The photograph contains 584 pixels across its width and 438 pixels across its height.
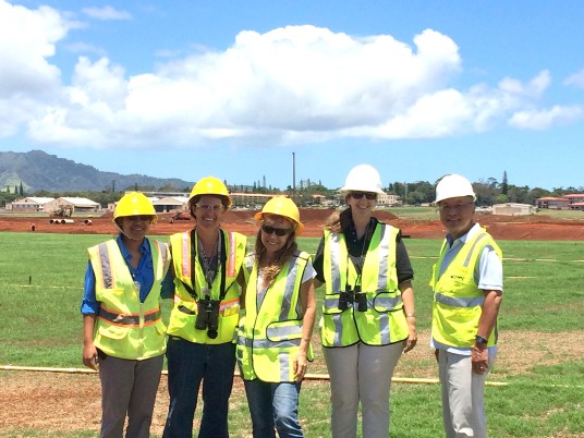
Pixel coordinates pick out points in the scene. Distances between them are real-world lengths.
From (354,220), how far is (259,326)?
3.58 feet

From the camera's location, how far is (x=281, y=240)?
512 cm

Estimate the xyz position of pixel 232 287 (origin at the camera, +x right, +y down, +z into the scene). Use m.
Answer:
(-0.44, 0.51, 5.29)

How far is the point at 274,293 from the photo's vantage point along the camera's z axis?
16.6 ft

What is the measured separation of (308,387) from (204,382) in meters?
3.69

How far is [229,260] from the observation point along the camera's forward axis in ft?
17.3

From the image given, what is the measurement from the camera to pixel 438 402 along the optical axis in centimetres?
778

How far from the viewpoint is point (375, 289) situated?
5239 mm

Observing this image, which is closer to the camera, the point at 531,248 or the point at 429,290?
the point at 429,290

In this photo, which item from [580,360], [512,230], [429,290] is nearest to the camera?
[580,360]

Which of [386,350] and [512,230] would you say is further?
[512,230]

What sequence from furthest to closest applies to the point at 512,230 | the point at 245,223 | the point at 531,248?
the point at 245,223 > the point at 512,230 > the point at 531,248

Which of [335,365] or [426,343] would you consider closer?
[335,365]

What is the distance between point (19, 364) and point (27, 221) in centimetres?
5973

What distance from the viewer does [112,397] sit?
503cm

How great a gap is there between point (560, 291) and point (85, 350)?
52.1 ft

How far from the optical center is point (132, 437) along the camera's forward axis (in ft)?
17.0

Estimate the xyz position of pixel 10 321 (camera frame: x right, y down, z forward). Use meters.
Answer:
(-5.71, 2.09, 14.43)

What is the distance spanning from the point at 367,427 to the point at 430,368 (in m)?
4.96

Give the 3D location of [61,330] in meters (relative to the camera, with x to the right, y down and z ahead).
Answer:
(-4.46, 2.16, 13.76)

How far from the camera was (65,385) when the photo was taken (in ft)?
29.5

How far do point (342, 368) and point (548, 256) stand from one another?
2818 centimetres

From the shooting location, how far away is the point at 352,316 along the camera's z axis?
5227mm
